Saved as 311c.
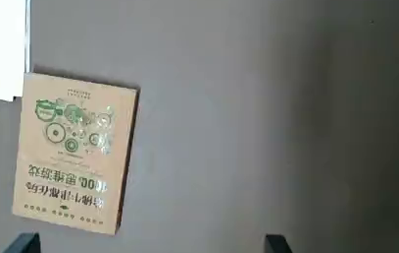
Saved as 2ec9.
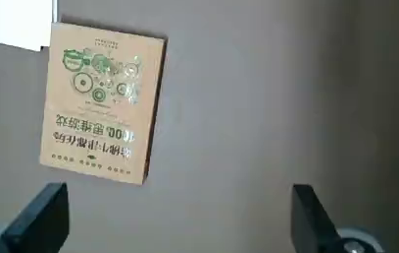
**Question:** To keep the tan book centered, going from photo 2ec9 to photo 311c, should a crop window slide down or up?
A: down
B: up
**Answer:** A: down

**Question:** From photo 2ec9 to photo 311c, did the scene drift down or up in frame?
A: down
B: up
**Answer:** A: down

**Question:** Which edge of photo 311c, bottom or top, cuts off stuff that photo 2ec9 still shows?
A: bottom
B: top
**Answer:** A: bottom

